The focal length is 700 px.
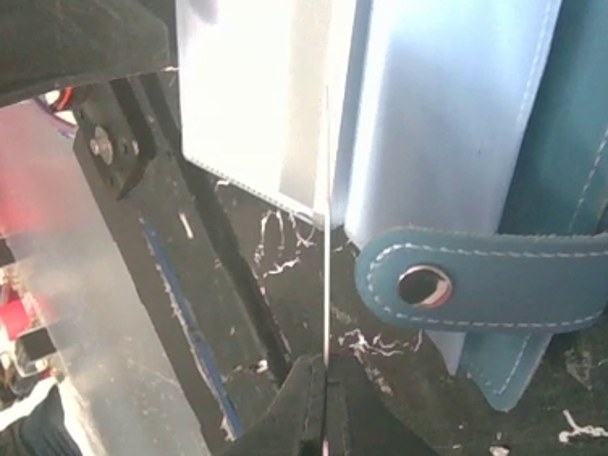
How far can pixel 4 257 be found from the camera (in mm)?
787

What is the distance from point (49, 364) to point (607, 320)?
735 millimetres

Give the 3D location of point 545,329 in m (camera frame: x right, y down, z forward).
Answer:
(0.043, 0.018, 0.121)

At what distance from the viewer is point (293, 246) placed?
9.98 inches

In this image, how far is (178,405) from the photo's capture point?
1.432 feet

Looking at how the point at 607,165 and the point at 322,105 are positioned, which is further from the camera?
the point at 322,105

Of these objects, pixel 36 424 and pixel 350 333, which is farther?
pixel 36 424

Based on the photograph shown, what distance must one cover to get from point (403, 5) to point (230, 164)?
0.089 meters

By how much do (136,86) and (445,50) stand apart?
233 millimetres

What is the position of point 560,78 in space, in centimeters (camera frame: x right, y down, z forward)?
(4.2, -2.5, 11.5)

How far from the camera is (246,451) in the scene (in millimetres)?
88

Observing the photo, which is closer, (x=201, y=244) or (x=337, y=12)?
(x=337, y=12)

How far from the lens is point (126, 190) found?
0.379 m

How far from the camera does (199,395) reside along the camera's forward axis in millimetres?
391

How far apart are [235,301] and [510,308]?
21.8cm

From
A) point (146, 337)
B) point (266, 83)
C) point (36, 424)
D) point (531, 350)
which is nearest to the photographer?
point (531, 350)

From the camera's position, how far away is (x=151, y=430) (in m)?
0.520

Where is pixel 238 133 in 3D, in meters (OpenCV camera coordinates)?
(-0.019, -0.027, 0.208)

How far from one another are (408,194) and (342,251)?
71 millimetres

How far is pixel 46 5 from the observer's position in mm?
164

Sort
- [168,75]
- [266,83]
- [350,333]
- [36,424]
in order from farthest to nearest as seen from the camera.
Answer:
[36,424] > [168,75] > [350,333] > [266,83]

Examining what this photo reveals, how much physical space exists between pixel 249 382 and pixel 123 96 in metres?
0.150

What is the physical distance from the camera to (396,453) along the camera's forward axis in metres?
0.086
